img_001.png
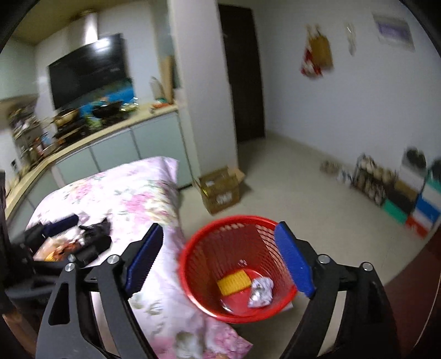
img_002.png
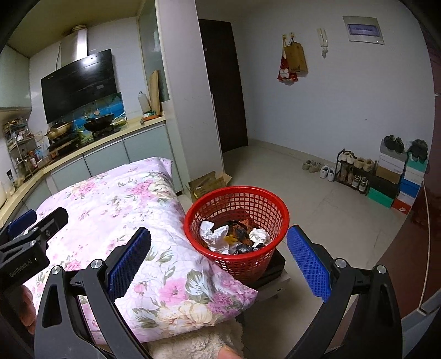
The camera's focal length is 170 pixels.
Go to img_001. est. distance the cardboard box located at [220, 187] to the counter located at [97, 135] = 39.9 inches
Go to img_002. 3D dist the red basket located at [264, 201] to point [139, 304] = 12.8 inches
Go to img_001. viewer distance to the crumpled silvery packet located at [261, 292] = 12.2 inches
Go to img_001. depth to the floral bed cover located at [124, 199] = 15.9 inches
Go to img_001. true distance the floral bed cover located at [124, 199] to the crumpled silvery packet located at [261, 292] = 16.2 inches
